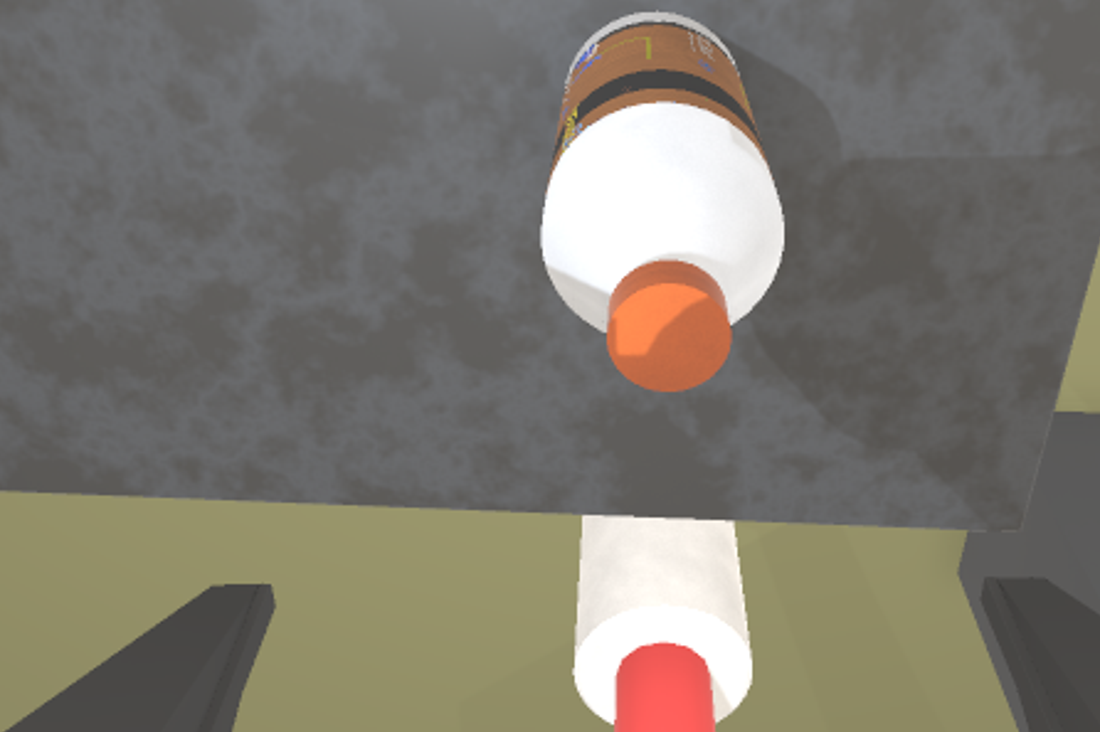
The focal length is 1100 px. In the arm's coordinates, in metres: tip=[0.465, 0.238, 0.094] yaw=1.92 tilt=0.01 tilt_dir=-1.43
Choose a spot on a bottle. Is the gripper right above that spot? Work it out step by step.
Bottle: pixel (659, 198)
Going straight down, the gripper lands at: (627, 150)
Gap right in the picture ≈ 0.008 m
Gap up in the picture ≈ -0.007 m
Picture right, in the arm's axes = (cos(yaw), sin(yaw)) = (cos(1.92), sin(1.92)) = (-0.342, 0.940)
Picture up, in the arm's axes = (-sin(yaw), cos(yaw)) = (-0.940, -0.342)
Move = gap right × picture right + gap up × picture up = 0.008 × (-0.342, 0.940) + (-0.007) × (-0.940, -0.342) = (0.004, 0.010) m
New position = tip + move = (0.465, 0.238) + (0.004, 0.010) = (0.469, 0.248) m
Length of the move = √(0.004² + 0.010²) = 0.011 m
Lined up (within 0.02 m)? 0.011 < 0.02, so yes
